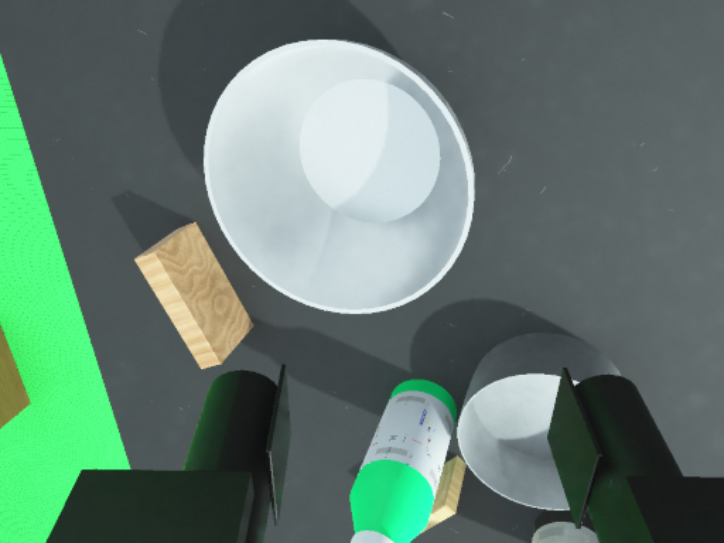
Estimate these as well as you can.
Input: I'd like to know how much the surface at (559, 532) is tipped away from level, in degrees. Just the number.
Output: 90
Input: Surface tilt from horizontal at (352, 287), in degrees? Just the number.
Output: 74
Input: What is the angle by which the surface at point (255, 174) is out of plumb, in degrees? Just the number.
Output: 24
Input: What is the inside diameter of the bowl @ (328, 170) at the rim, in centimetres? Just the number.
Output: 15.3
